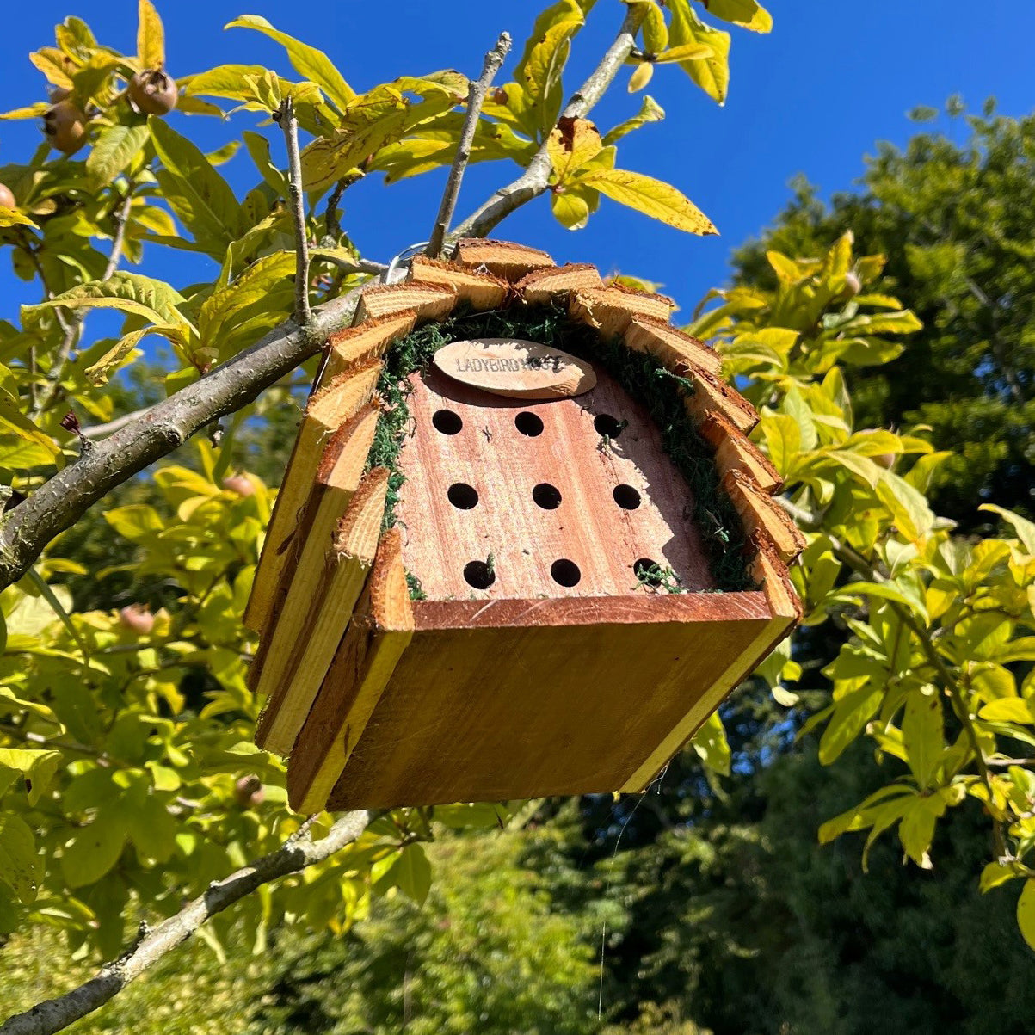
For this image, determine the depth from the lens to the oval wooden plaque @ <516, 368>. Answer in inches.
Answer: 18.5
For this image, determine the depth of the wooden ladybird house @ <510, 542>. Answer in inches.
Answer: 17.4
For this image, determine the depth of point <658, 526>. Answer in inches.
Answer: 18.3
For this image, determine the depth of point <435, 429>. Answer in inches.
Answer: 18.0
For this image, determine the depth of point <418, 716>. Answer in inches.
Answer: 16.9
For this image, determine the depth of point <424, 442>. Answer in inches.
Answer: 17.8
